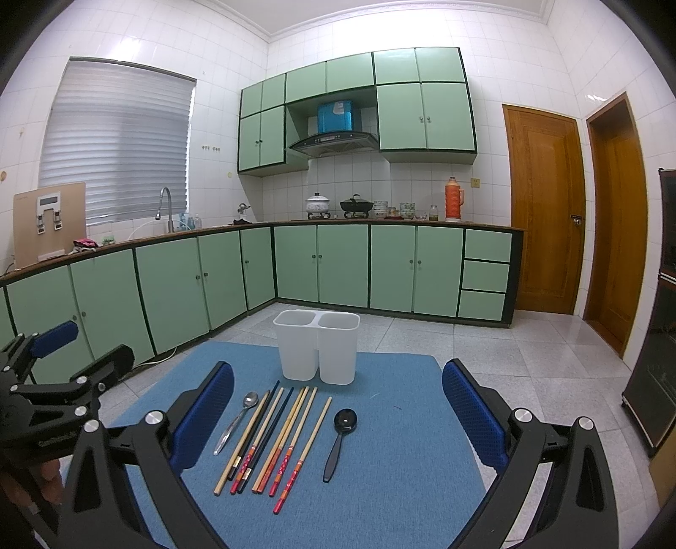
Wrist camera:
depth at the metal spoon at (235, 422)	1.2 ft
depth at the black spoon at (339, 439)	1.1 ft
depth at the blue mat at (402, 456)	1.0 ft
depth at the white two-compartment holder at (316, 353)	1.5 ft
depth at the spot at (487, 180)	6.5 ft
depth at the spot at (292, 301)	8.2 ft
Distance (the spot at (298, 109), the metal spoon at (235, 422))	9.2 ft
